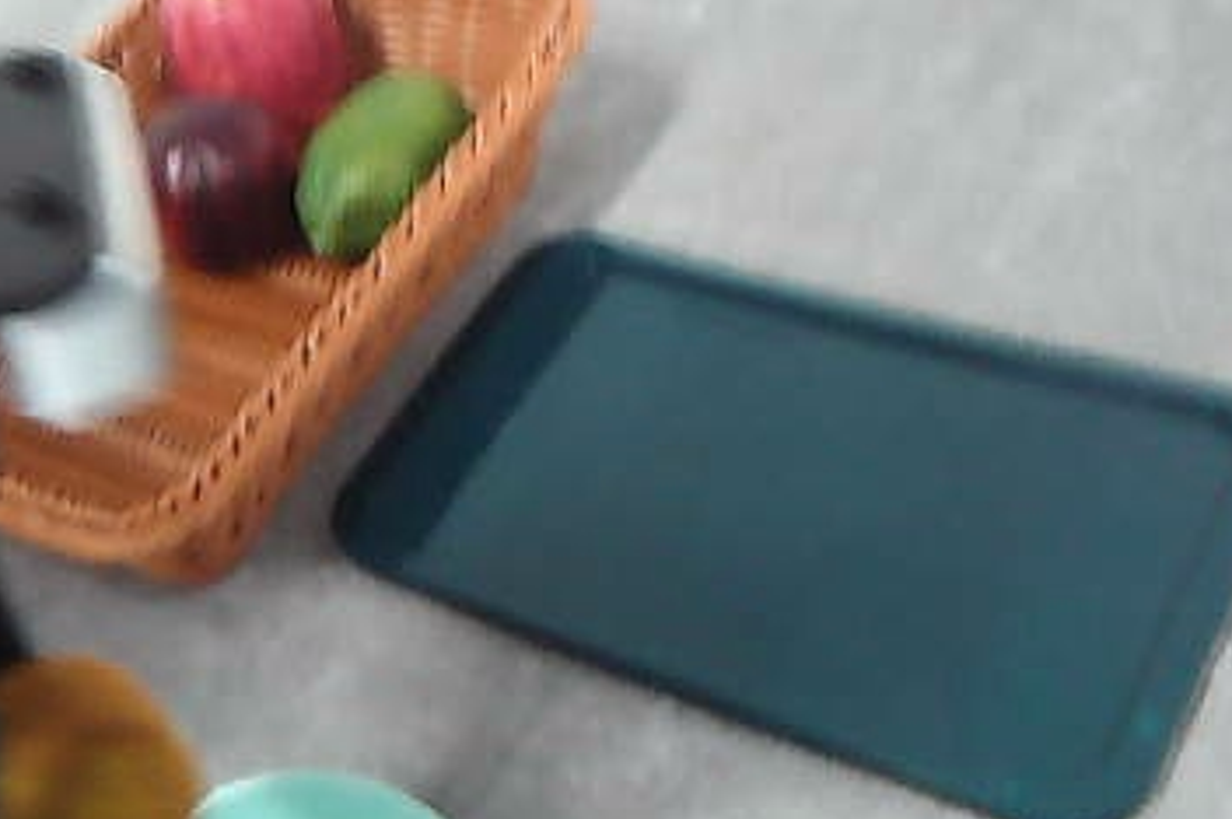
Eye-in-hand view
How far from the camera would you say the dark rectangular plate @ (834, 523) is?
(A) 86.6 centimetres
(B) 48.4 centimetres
(B) 48.4 centimetres

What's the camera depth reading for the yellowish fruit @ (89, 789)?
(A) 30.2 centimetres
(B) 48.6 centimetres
(A) 30.2 centimetres

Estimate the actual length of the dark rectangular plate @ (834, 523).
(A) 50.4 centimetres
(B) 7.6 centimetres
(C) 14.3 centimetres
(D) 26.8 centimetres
(D) 26.8 centimetres

